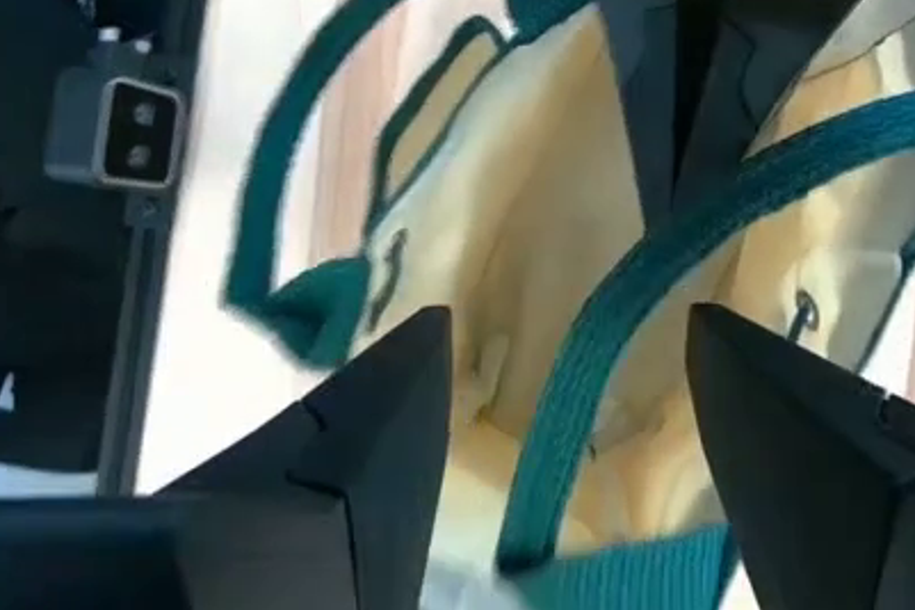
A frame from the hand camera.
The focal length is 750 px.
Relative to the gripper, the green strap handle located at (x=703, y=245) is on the right.
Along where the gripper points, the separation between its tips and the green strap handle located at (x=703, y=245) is 1.7 centimeters.
